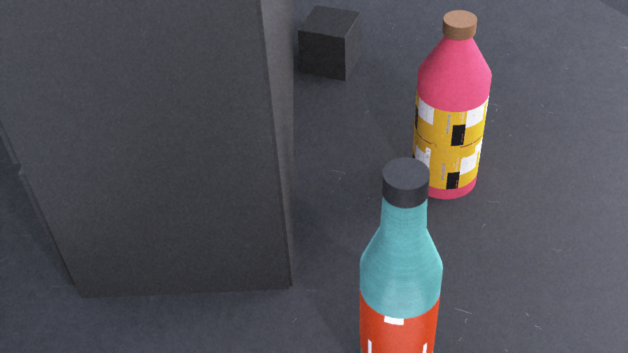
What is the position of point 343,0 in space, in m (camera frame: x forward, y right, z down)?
(1.061, 0.044, -0.261)

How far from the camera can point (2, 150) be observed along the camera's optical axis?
0.850 metres

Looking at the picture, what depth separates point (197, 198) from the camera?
596 millimetres

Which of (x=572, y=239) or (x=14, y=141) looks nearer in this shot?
(x=14, y=141)

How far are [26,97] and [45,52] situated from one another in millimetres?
45

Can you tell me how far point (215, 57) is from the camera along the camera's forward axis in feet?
1.638

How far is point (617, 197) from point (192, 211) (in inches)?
17.42

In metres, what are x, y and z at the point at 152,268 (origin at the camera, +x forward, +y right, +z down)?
(0.658, -0.148, 0.084)

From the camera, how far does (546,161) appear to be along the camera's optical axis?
79.2 cm

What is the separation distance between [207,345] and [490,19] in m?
0.622

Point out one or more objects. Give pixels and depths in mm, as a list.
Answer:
- bottle (452, 108): 673 mm
- box (330, 42): 883 mm

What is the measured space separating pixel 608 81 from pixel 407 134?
27.0 centimetres

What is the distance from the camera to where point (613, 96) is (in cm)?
86.8

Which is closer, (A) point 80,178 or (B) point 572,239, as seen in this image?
(A) point 80,178

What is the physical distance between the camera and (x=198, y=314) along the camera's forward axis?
66.6 cm

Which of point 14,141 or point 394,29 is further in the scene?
point 394,29

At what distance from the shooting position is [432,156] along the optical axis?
723mm

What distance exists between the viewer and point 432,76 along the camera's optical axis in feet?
2.195
